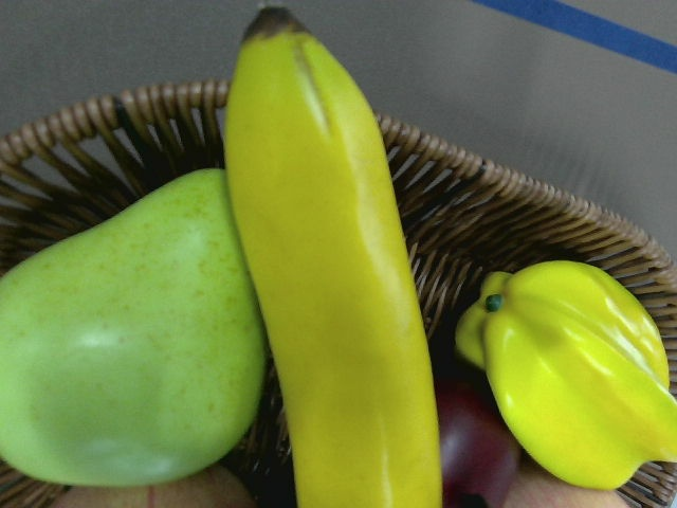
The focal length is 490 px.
**depth of the surface at 408,360**
About 11.2 cm.

**Compute the depth of the surface at 531,347 in camera coordinates.**
About 16.2 cm.

**Please determine how far apart the surface at 107,33 and the surface at 427,245 are.**
About 13.1 cm.

